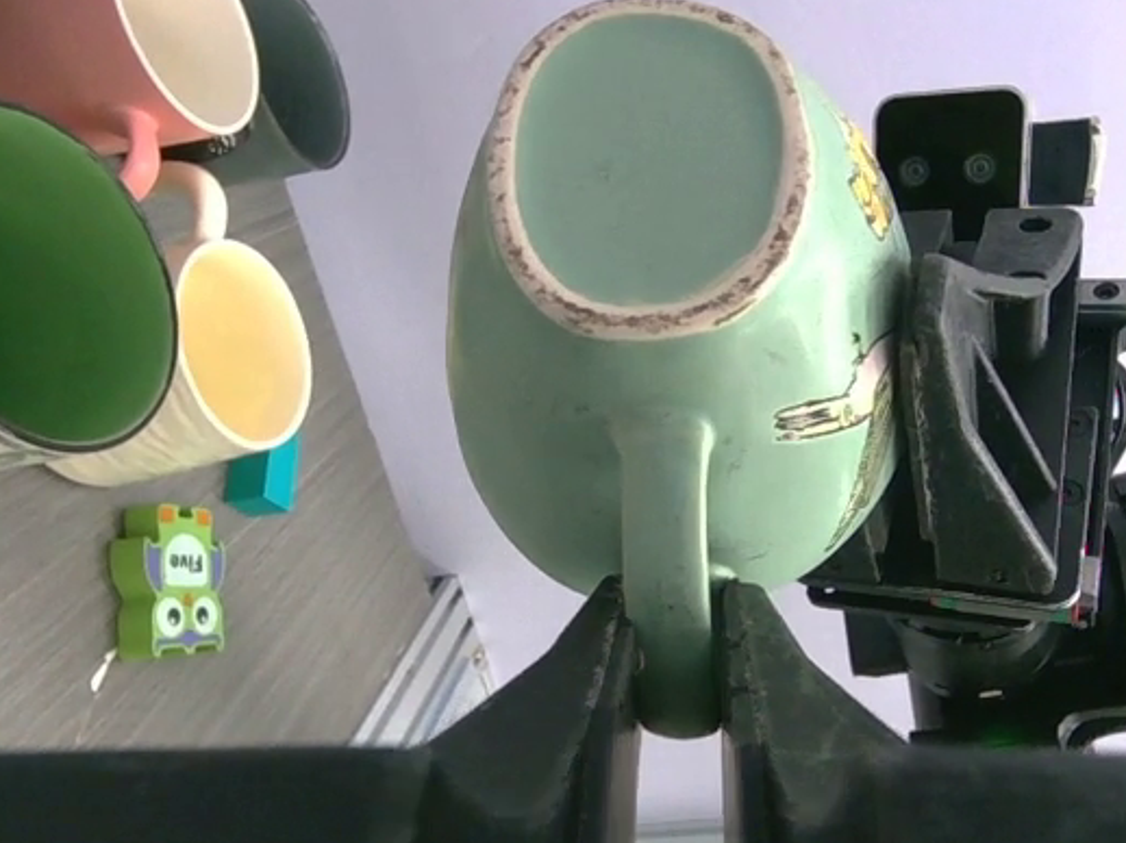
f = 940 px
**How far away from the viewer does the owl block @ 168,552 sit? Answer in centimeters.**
42.8 centimeters from the camera.

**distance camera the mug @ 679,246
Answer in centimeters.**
Depth: 11.6 centimeters.

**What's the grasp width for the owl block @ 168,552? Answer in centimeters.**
Somewhere near 4.8 centimeters.

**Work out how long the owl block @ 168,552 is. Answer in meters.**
My estimate is 0.068 meters.

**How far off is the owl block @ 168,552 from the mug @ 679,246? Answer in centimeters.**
About 39.6 centimeters.

